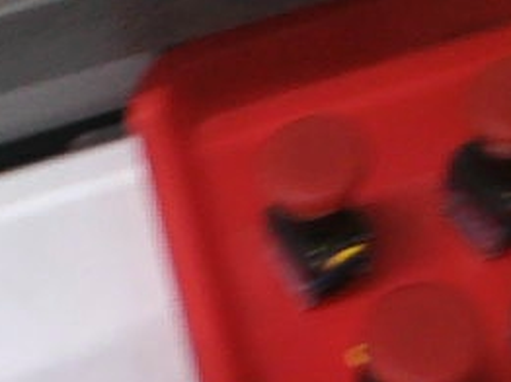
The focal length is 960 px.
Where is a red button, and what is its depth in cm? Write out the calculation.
Pixel: (424, 334)
Edge pixels: (368, 347), (479, 335)
Span in pixels = sqrt((479 - 368)**2 + (347 - 335)**2) = 112 px
True span ~ 3.3 cm
Distance from the camera = focal length * true span / span in pixels = 960 * 3.3 / 112 = 28.3 cm
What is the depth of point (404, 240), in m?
0.397
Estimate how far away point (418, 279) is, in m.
0.387
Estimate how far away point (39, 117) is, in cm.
42.9
